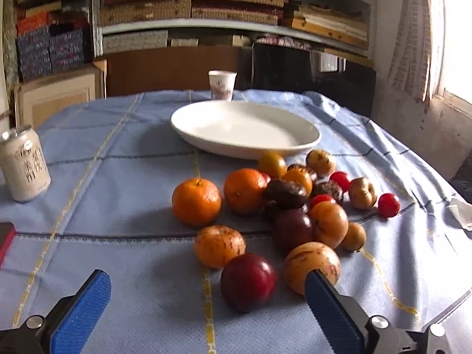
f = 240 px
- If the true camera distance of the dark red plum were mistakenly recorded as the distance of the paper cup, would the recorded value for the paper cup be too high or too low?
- too low
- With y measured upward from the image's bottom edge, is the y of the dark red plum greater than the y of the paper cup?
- no
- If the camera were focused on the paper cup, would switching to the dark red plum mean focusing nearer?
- yes
